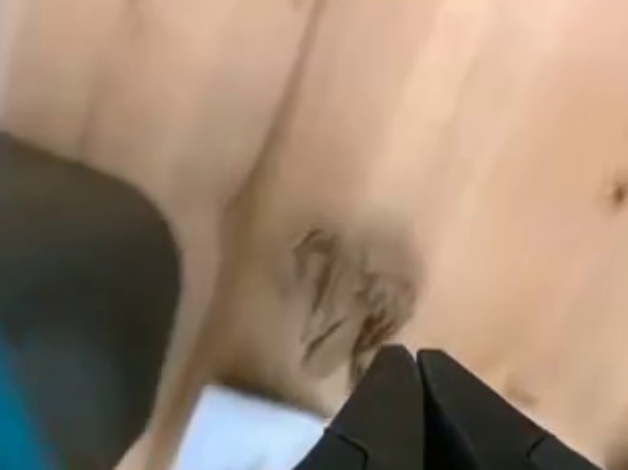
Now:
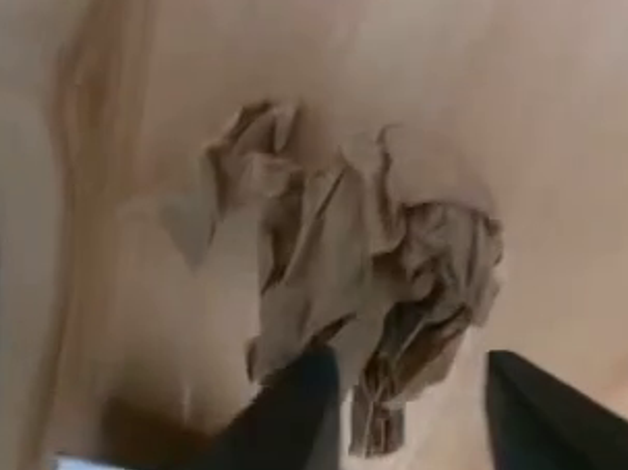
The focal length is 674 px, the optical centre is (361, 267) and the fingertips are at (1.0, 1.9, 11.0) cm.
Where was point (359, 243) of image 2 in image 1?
[350, 287]
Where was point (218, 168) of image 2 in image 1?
[297, 257]
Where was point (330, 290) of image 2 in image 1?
[341, 306]
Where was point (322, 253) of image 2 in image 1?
[335, 295]
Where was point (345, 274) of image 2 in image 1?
[343, 302]
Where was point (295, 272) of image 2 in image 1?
[324, 303]
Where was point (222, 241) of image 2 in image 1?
[296, 289]
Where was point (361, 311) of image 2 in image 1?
[349, 318]
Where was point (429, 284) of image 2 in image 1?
[379, 307]
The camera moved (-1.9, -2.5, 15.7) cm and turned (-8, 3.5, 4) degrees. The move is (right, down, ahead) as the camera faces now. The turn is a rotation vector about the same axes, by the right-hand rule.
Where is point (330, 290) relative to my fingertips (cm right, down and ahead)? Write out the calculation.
Same point in image 1: (341, 306)
Lens distortion: small
Without the rotation = (341, 306) rotated by (8, -3.5, -4) degrees = (299, 214)
Shift in y = 214 - 290 = -76 px
Pixels from centre = 214 - 267 = -53 px
Depth = (focal length · move down - pixels from centre · move ahead) / shift = (674 · (-2.5) - (-53) · 15.7) / (-76) = (-1685 - (-832.1)) / (-76) = -852.9 / (-76) = 11.2 cm
Right of the camera = (x - centre x) · depth / focal length = (330 - 361) · 11.2 / 674 = -0.5 cm
Down from the camera = (y - centre y) · depth / focal length = (290 - 267) · 11.2 / 674 = 0.4 cm
Offset = (right, down, depth) - fingertips = (-0.5, 0.4, 11.2) - (1.0, 1.9, 11.0) = (-1.5, -1.5, 0.2) cm
Is that point where the fingertips would close? maybe
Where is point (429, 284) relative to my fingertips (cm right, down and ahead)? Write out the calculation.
Same point in image 1: (379, 307)
Lens distortion: small
Without the rotation = (379, 307) rotated by (8, -3.5, -4) degrees = (337, 213)
Shift in x = 337 - 429 = -92 px
Pixels from centre = 337 - 361 = -24 px
Depth = (focal length · move right - pixels from centre · move ahead) / shift = (674 · (-1.9) - (-24) · 15.7) / (-92) = (-1280.6 - (-376.8)) / (-92) = -903.8 / (-92) = 9.8 cm
Right of the camera = (x - centre x) · depth / focal length = (429 - 361) · 9.8 / 674 = 1.0 cm
Down from the camera = (y - centre y) · depth / focal length = (284 - 267) · 9.8 / 674 = 0.2 cm
Offset = (right, down, depth) - fingertips = (1.0, 0.2, 9.8) - (1.0, 1.9, 11.0) = (0.0, -1.7, -1.2) cm
Is that point where the fingertips would close? no
